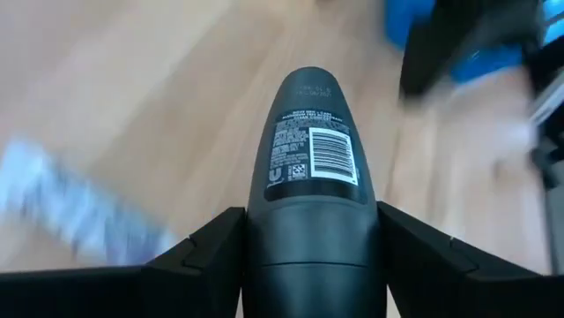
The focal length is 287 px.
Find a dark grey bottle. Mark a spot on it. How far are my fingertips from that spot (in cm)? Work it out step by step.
Where the fingertips would meet: at (310, 212), depth ≈ 11.0 cm
Dark grey bottle: at (313, 172), depth ≈ 8.8 cm
Forward = object depth − fingertip depth = 8.8 − 11.0 = -2.2 cm
Right of the fingertips ≈ -0.1 cm
Down from the fingertips ≈ -1.6 cm
Total distance = √(forward² + right² + down²) = √((-2.2)² + (-0.1)² + (-1.6)²) = 2.7 cm
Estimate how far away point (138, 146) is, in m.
0.162
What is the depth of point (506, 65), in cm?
30.7
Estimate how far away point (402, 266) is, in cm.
8.4
